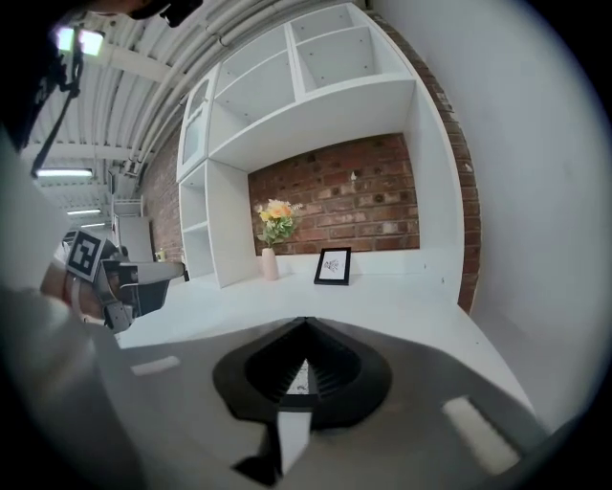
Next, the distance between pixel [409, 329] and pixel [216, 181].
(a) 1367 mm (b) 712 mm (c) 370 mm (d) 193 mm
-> b
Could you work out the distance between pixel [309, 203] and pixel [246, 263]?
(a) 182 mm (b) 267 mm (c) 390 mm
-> c
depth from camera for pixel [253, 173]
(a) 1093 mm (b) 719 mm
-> b
